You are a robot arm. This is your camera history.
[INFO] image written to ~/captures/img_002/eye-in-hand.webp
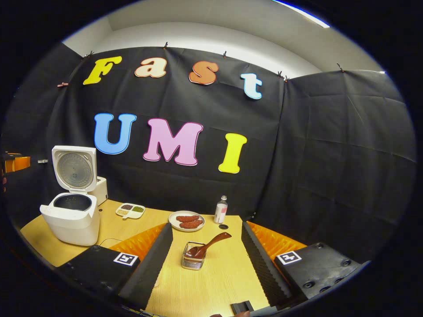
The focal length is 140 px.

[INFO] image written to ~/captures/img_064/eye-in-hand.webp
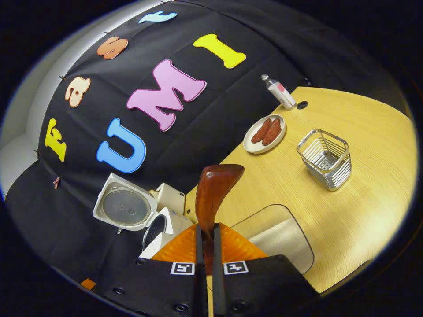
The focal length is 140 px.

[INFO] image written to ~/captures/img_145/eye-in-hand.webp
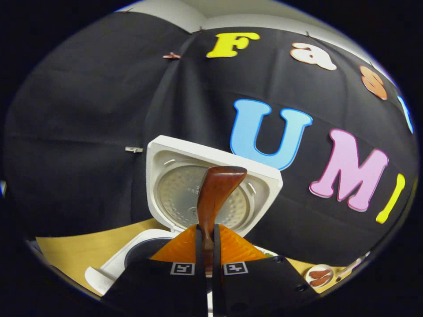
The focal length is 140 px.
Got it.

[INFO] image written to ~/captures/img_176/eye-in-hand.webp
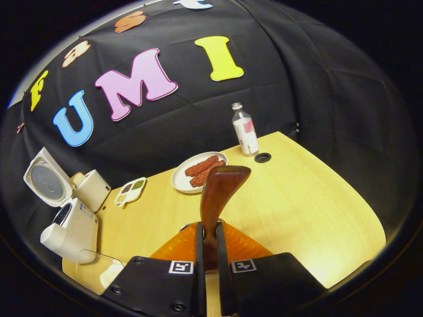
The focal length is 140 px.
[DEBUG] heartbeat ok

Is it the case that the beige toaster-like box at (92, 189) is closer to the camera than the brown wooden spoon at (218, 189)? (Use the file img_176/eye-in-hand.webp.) no
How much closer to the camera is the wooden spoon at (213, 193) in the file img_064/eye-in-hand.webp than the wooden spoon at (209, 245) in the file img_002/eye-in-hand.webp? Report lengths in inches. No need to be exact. 12 in
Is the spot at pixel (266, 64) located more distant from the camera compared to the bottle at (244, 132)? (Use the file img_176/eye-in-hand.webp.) yes
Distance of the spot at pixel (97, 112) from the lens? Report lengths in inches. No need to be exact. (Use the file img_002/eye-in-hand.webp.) roughly 27 in
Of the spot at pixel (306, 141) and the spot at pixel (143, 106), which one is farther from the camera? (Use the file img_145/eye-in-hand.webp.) the spot at pixel (143, 106)
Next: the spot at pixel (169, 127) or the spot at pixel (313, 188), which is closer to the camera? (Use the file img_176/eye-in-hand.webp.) the spot at pixel (313, 188)
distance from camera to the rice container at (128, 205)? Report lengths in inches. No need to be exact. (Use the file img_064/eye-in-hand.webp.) roughly 17 in
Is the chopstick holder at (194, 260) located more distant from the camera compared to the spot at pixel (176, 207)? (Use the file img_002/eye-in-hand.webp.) no
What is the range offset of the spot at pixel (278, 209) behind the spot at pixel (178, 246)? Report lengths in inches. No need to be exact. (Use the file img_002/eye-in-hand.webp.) roughly 16 in
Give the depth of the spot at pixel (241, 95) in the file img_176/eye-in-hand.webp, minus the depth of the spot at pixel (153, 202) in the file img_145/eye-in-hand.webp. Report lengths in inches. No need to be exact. 13 in
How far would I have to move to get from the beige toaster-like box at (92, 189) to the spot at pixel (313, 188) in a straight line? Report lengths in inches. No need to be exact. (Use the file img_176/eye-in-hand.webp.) roughly 33 in
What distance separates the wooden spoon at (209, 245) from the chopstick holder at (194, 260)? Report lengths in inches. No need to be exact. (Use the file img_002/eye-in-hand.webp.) roughly 3 in
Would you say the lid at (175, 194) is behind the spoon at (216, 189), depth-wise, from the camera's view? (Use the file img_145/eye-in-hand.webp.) yes
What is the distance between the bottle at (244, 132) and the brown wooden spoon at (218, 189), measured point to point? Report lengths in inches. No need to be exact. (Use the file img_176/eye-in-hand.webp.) roughly 13 in
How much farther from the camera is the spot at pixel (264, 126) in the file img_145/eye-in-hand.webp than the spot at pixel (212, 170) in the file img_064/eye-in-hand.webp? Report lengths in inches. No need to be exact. 17 in
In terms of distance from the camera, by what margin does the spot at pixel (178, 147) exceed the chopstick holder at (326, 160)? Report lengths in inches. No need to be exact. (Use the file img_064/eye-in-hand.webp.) roughly 21 in
